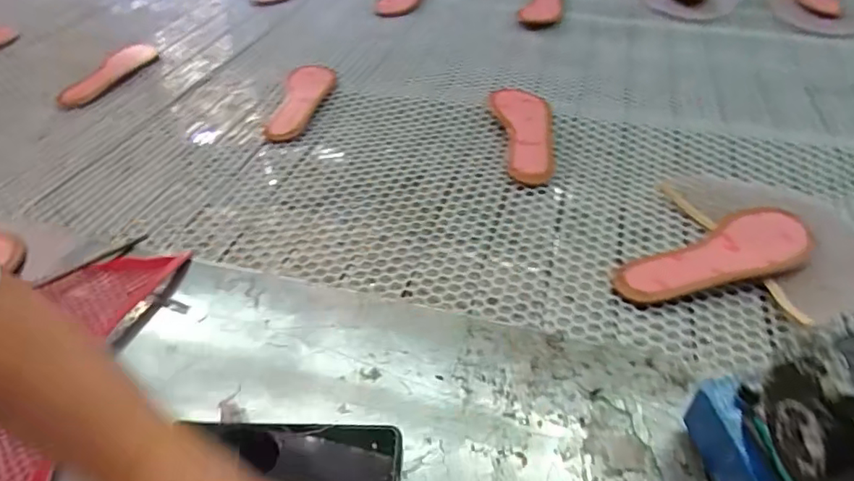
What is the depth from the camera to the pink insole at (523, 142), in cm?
72.7
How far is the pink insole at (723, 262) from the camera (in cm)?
54.4
